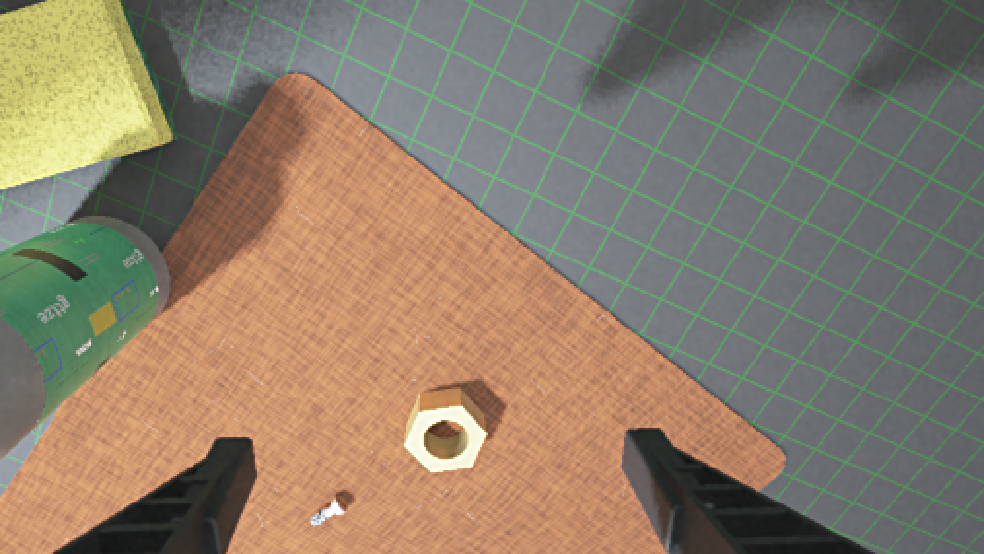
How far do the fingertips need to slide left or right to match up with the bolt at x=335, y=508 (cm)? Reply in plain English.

Centering the tool tip on the bolt at x=335, y=508 calls for a sideways translation of 5 centimetres to the left.

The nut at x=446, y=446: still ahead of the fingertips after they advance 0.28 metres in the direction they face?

No

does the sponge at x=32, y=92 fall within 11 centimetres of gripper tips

No

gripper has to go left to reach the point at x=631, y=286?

No

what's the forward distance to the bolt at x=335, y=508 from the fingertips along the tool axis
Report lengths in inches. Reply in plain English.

Along where the gripper points, the separation between its tips and the bolt at x=335, y=508 is 7 inches.

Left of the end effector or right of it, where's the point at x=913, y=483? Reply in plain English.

To line up with the point at x=913, y=483, the gripper must shift right.

